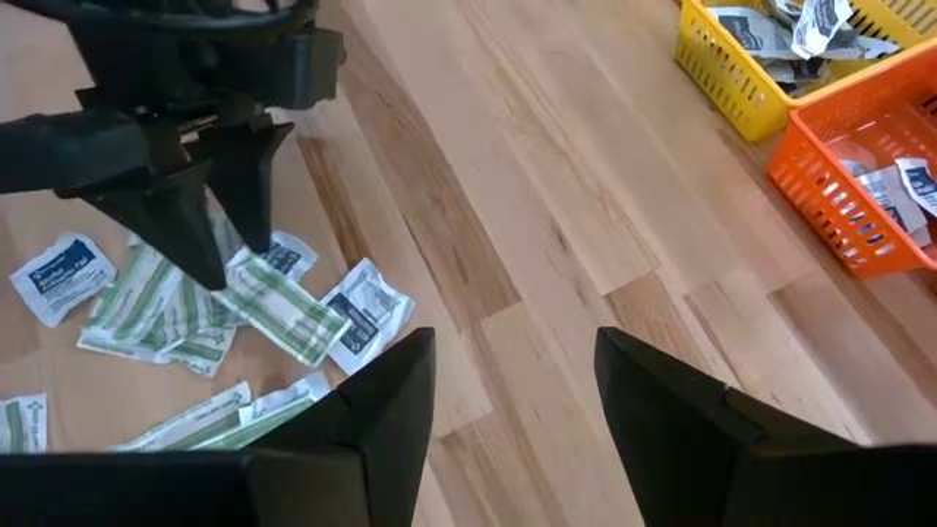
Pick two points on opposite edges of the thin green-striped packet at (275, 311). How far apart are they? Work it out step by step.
Actual size ≈ 3.4 cm
Edges: (262, 331), (296, 283)
Size in pixels = √((296 - 262)² + (331 - 283)²) = 59 px
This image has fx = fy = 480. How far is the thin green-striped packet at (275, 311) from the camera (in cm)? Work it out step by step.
Distance from the camera = focal length · actual size / size in pixels = 480 · 3.4 / 59 = 27.7 cm
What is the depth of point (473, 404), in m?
0.27
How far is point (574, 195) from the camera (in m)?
0.31
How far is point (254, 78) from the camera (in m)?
0.21
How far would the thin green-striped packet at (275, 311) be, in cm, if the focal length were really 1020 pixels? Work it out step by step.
Distance from the camera = focal length · actual size / size in pixels = 1020 · 3.4 / 59 = 58.8 cm
